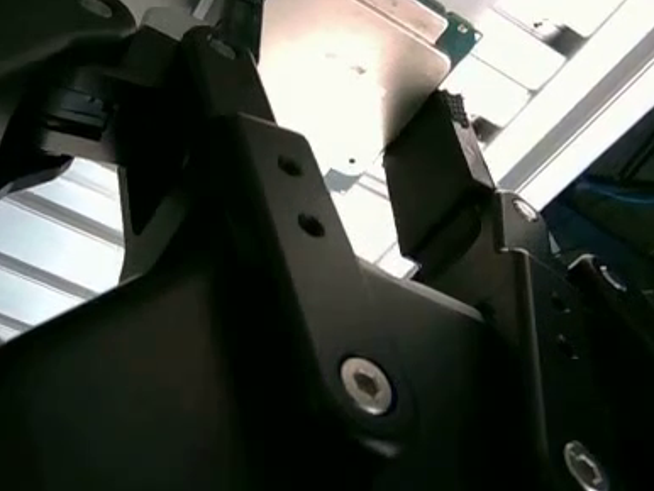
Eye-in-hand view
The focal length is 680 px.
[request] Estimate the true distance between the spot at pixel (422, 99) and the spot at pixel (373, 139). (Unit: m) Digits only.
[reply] 0.015
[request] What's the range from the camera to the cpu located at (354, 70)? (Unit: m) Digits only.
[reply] 0.148
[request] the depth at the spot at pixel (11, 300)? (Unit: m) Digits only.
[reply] 0.298
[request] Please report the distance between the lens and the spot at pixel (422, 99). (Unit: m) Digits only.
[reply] 0.153
